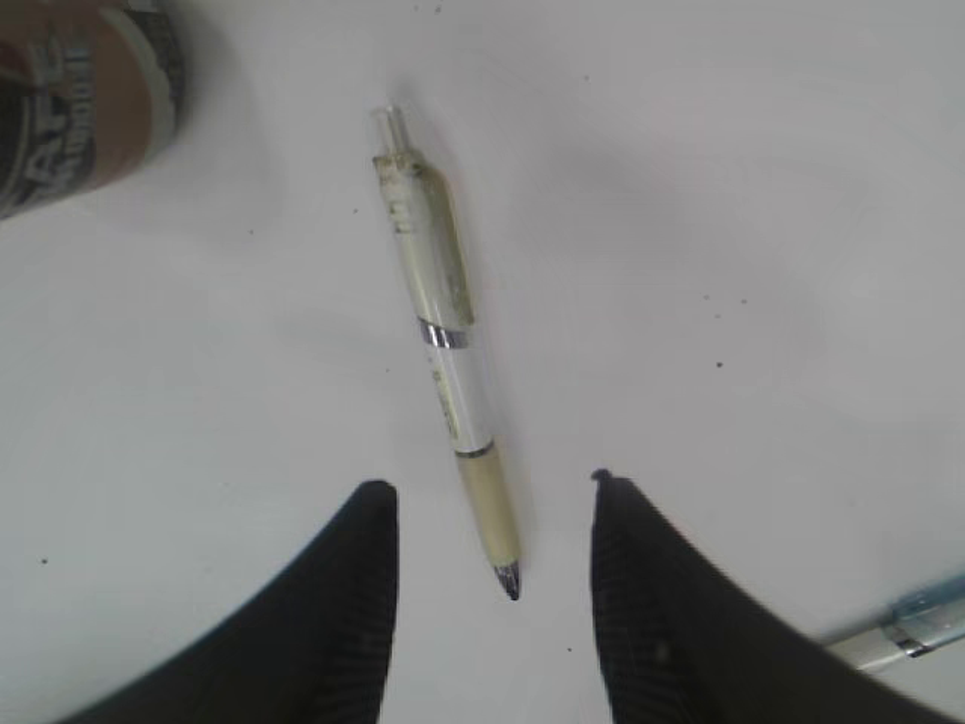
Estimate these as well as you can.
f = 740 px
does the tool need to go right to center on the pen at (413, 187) No.
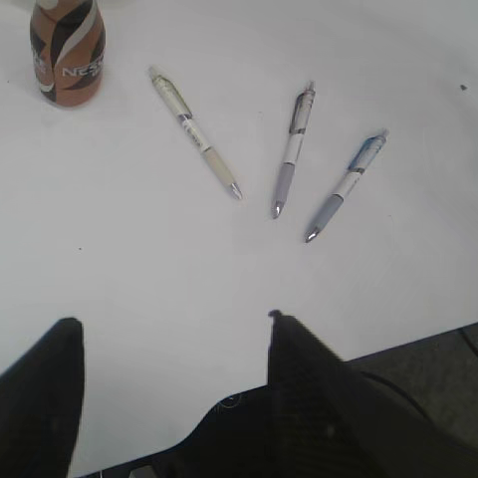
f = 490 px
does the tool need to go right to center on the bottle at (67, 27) No.
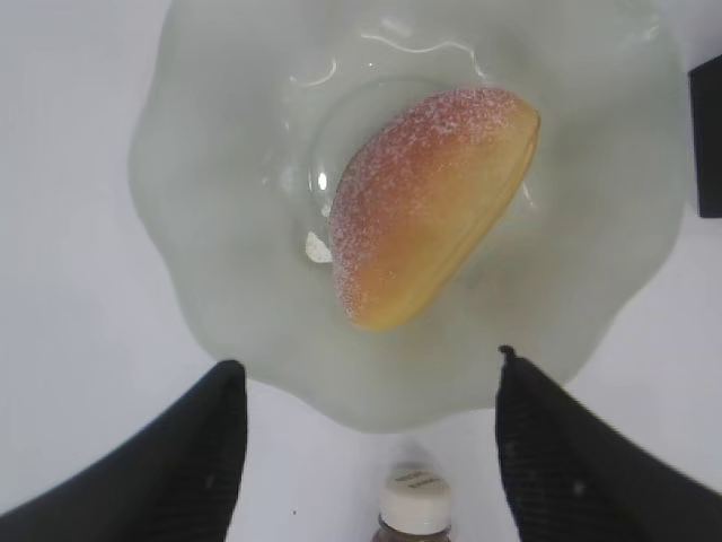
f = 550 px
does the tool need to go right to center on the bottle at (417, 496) Yes.
